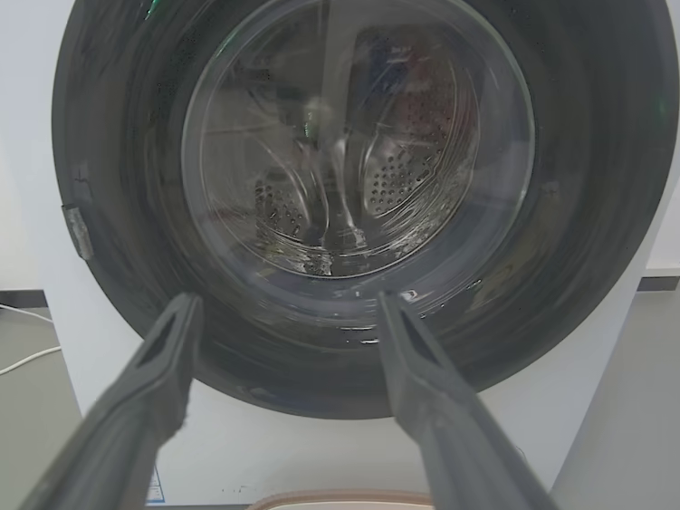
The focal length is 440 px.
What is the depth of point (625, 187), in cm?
35.5
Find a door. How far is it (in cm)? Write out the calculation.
Pixel: (117, 146)
Opposite edges: (60, 192), (662, 192)
Size in the image = 662 − 60 = 602 px
Real size ≈ 49.5 cm
Distance from the camera = focal length × real size ÷ size in the image = 440 × 49.5 ÷ 602 = 36.2 cm
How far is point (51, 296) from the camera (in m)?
0.447
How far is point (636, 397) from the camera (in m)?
0.823
